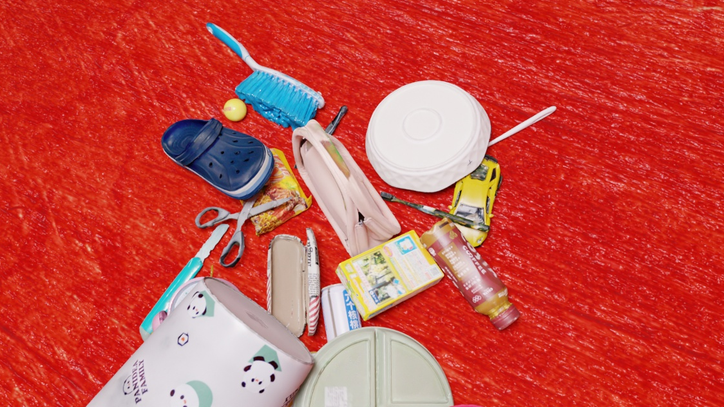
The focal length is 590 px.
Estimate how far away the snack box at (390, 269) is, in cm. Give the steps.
Edge pixels: (349, 294), (429, 253)
Real size across the view: about 13.4 cm
Size in the image = sqrt((429 - 349)^2 + (294 - 253)^2) = 90 px
Depth = focal length * real size / size in the image = 590 * 13.4 / 90 = 87.8 cm
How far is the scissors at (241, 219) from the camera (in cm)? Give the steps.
Edge pixels: (286, 197), (226, 267)
Real size across the view: about 14.6 cm
Size in the image = sqrt((286 - 226)^2 + (267 - 197)^2) = 92 px
Depth = focal length * real size / size in the image = 590 * 14.6 / 92 = 93.6 cm
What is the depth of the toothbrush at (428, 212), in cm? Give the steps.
Edge pixels: (380, 194), (489, 229)
Real size across the view: about 17.7 cm
Size in the image = sqrt((489 - 380)^2 + (229 - 194)^2) = 114 px
Depth = focal length * real size / size in the image = 590 * 17.7 / 114 = 91.6 cm
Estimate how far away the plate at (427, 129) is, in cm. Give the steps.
Edge pixels: (365, 136), (490, 136)
Real size across the view: about 20.2 cm
Size in the image = 490 - 365 = 125 px
Depth = focal length * real size / size in the image = 590 * 20.2 / 125 = 95.3 cm
